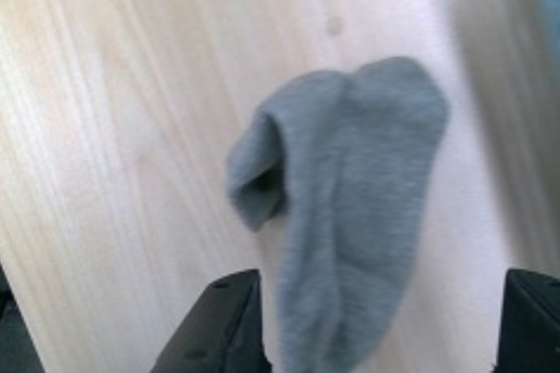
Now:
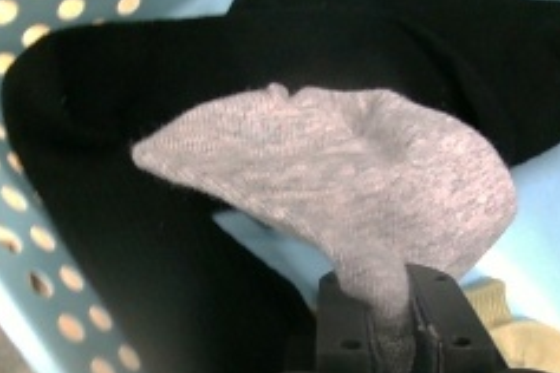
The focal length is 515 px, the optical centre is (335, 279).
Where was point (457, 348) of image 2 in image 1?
on the gripper
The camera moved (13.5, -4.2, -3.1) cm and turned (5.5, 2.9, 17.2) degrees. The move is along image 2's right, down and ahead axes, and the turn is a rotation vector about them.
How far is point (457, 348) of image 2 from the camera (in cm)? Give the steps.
In image 1: it moves with the camera, so can't triangulate
Depth by eye ≈ 7.8 cm
